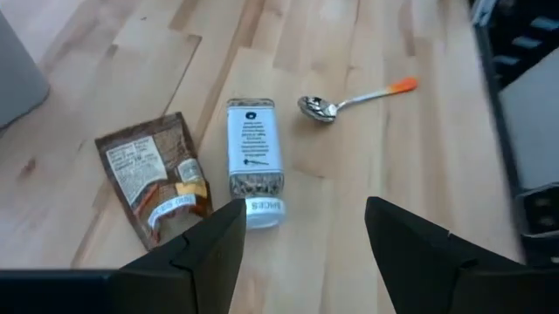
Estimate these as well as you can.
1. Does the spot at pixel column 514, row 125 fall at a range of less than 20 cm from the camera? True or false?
false
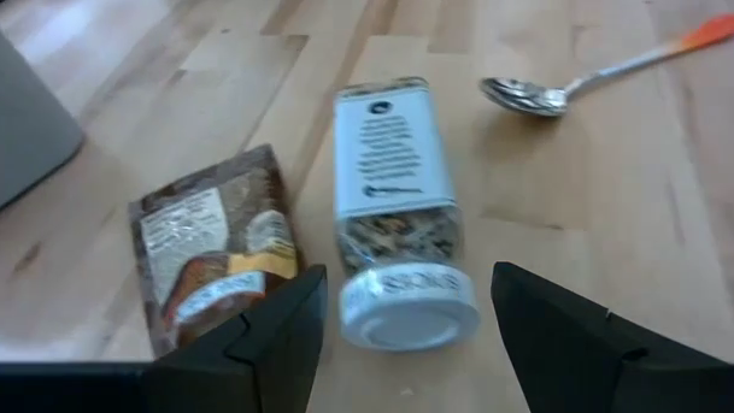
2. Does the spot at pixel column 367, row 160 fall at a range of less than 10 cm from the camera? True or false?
false
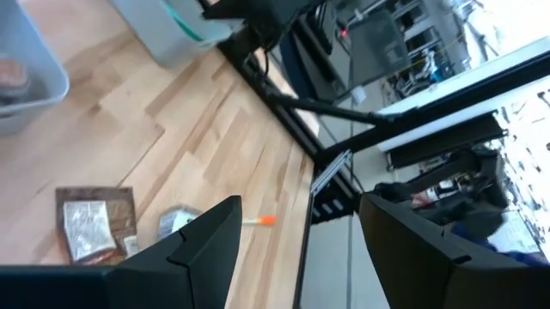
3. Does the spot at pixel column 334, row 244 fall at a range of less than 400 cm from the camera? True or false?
true
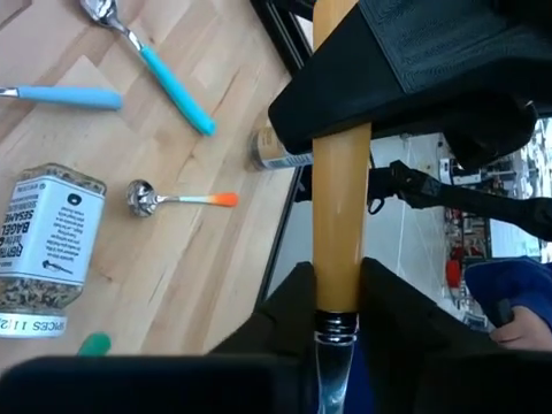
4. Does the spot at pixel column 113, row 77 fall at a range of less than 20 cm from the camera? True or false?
false
